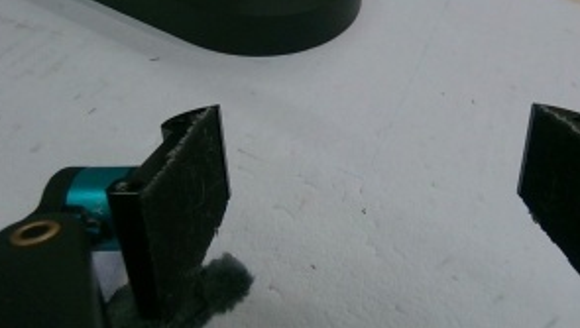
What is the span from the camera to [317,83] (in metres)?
0.26

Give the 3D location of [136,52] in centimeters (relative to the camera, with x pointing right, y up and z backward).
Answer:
(-9.2, 6.9, -27.1)

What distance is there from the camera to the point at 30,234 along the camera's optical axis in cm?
7.3

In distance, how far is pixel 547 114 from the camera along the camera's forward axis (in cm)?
9.4

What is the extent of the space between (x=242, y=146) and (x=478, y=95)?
14.7cm

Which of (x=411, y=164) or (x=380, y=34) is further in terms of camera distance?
(x=380, y=34)

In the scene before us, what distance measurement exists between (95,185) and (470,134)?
0.664 ft

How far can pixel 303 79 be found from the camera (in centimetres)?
25.8

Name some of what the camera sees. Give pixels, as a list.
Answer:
- grey plush ear (209, 297)

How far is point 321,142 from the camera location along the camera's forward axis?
227 millimetres

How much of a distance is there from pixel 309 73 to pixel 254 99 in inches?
1.57

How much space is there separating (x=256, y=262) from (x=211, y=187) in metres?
0.09

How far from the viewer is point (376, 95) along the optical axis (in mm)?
250

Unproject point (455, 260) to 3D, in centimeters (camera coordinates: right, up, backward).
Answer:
(7.4, -4.3, -18.5)

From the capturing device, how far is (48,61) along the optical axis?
0.26 metres

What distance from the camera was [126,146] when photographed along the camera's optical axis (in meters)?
0.22

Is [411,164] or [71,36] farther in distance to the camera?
[71,36]

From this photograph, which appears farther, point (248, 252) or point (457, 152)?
point (457, 152)
